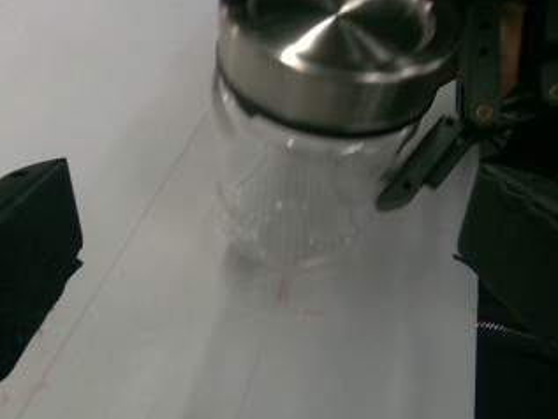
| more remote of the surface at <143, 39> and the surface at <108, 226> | surface at <143, 39> |
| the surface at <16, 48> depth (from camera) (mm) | 291 |
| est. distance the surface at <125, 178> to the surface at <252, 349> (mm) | 133 |
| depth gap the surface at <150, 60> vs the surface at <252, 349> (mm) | 110 |
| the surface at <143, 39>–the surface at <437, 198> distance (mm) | 267 |
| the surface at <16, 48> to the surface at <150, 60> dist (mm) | 109 |
